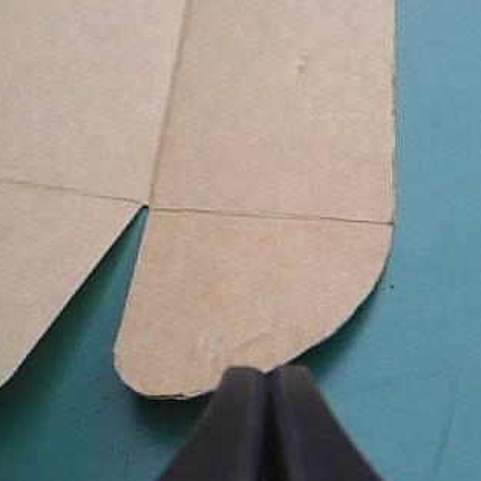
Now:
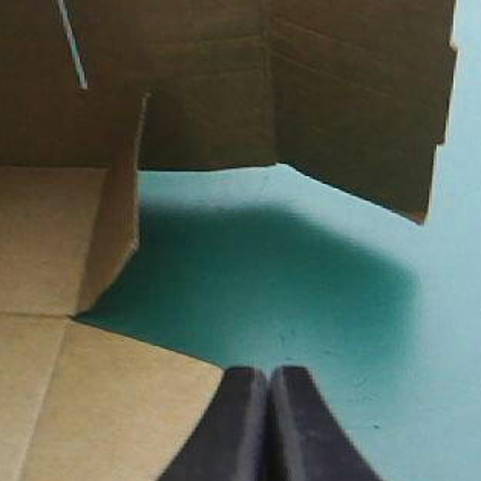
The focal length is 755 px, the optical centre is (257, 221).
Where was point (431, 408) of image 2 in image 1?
[447, 284]
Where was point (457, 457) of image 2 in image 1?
[478, 348]
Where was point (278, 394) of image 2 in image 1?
on the gripper
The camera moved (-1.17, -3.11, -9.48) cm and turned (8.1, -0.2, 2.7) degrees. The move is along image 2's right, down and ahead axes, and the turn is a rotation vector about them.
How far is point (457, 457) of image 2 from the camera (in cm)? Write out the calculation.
In image 1: (478, 348)
Lens distortion: small
With the camera's turn undone = (478, 348) rotated by (-8.1, 0.2, -2.7) degrees = (497, 450)
Shift in x = 497 - 457 = 40 px
Pixels from centre = 497 - 257 = 240 px
Depth = (focal length × move right - pixels from centre × move ahead) / shift = (755 × (-1.17) - 240 × (-9.48)) / 40 = (-883.35 - (-2275.2)) / 40 = 1391.85 / 40 = 34.8 cm
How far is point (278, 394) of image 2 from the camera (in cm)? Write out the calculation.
In image 1: it moves with the camera, so can't triangulate
Depth ≈ 10.7 cm
